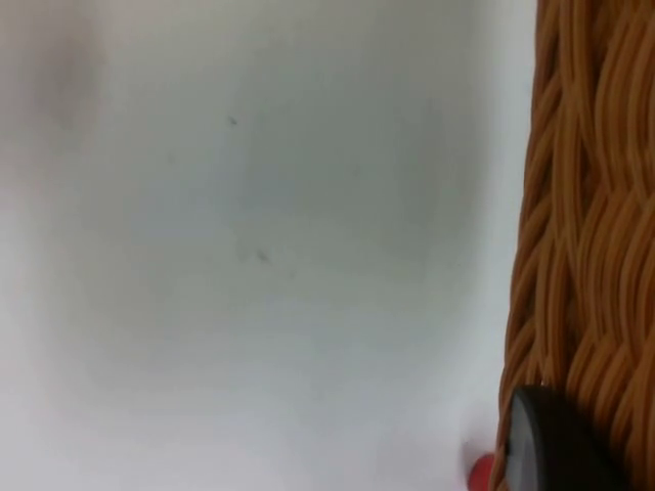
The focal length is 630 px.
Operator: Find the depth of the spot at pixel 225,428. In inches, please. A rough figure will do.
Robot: Seen from the camera, the spot at pixel 225,428 lies at a depth of 11 inches.
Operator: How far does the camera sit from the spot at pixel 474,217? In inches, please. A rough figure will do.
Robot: The camera depth at the spot at pixel 474,217 is 13 inches.
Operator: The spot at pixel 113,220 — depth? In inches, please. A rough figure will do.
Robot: From the viewpoint of this photo, the spot at pixel 113,220 is 10 inches away.
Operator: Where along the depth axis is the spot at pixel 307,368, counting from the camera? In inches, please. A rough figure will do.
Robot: From where the picture was taken, the spot at pixel 307,368 is about 12 inches away.
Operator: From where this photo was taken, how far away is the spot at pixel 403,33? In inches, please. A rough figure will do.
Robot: The z-distance from the camera to the spot at pixel 403,33 is 12 inches.
